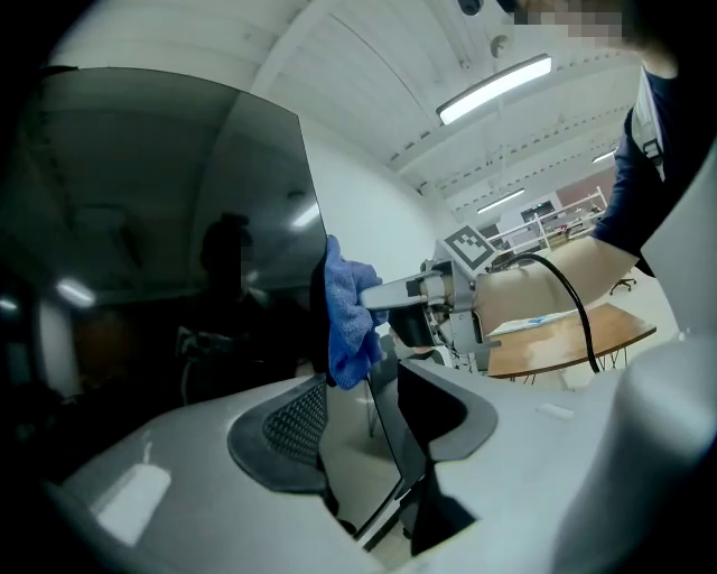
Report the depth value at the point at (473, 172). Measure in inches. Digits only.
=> 92.8
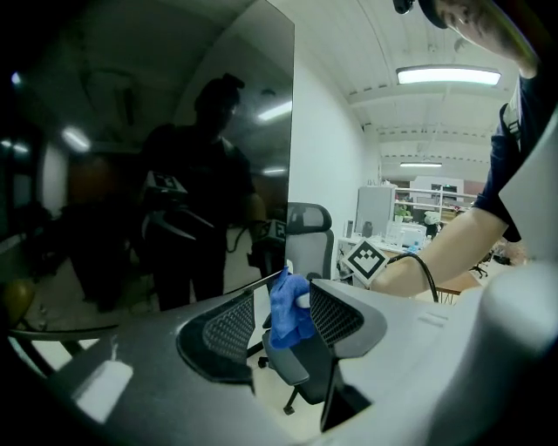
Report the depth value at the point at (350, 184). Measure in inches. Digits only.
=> 61.1
